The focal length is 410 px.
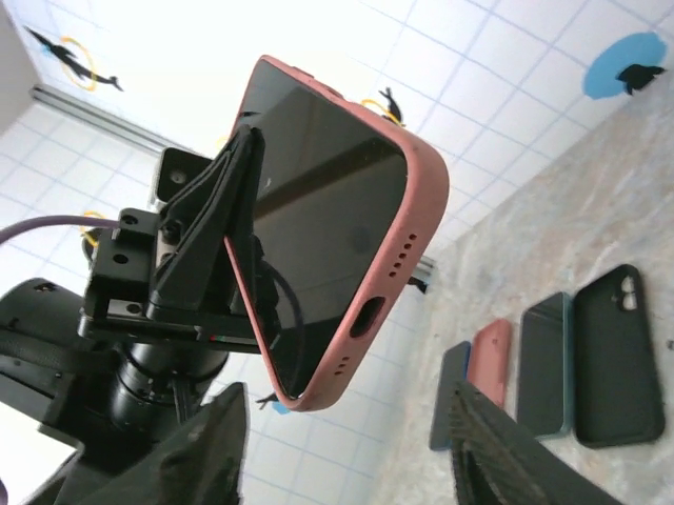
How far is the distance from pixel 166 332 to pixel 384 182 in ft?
0.48

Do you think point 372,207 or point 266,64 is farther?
point 266,64

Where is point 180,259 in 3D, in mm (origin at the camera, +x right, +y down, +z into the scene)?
(-67, 3, 171)

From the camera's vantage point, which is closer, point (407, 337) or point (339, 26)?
point (339, 26)

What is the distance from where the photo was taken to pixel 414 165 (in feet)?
0.26

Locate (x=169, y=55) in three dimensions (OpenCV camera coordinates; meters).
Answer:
(-0.291, -0.335, 0.690)

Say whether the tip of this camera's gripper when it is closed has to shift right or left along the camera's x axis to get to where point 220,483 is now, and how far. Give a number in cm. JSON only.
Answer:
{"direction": "left", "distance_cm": 2.6}

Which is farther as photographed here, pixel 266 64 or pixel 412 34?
pixel 412 34

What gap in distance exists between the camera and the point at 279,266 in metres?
0.13

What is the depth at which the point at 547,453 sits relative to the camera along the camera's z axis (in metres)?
0.06

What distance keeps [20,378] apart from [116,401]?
0.05 metres

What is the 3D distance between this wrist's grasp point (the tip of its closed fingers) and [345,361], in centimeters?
1.0

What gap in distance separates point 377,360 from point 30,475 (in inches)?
24.46

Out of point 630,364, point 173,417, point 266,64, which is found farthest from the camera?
point 630,364

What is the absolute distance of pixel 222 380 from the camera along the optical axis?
77.7cm

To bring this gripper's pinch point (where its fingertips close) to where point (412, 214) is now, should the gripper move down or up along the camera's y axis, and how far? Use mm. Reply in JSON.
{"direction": "up", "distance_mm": 42}

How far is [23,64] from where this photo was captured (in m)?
0.82

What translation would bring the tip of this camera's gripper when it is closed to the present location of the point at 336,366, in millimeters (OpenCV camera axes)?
(-3, -9, 0)

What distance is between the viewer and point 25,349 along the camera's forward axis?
217 millimetres

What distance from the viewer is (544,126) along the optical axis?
0.56m

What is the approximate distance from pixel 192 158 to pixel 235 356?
61.2 centimetres

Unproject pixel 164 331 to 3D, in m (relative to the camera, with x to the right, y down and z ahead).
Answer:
(-0.081, 0.036, 0.188)

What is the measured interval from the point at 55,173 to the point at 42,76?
212mm

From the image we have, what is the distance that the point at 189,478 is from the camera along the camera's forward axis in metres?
0.06

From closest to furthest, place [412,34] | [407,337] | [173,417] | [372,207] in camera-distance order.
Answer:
[372,207] → [173,417] → [412,34] → [407,337]

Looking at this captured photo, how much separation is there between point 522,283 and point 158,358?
1.495 feet

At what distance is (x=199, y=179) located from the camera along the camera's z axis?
0.20m
